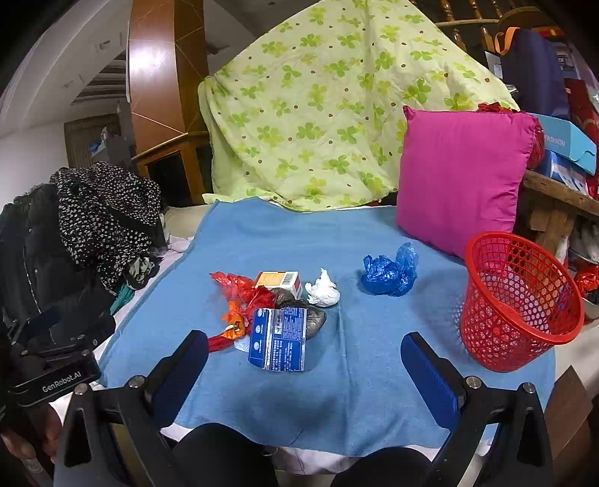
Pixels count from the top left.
What depth would a depth sensor at the camera report for the spot at (303, 342)? Measure in meters. Number only. 0.293
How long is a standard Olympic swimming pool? A standard Olympic swimming pool is 50 metres long.
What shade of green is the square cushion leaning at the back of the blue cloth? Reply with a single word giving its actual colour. Pink
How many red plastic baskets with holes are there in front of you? There is one red plastic basket.
At what distance from the camera does the spot at (314, 318) appear? Measure in meters. Number only. 0.341
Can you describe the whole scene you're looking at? A blue cloth is spread out in a room, with a small pile of crumpled wrappers and packets in the middle and a crumpled blue plastic bag nearby. A pink cushion and a red basket are on the right, and dark clothes are heaped on the left. Behind them hangs a pale yellow-green cloth with a leafy pattern, and two dark gripper arms reach in from the front.
Need depth of the spot at (278, 337) from the camera. Measure in meters. Number only. 0.292
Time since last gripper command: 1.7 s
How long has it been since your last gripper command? It has been 1.7 seconds since my last gripper command.
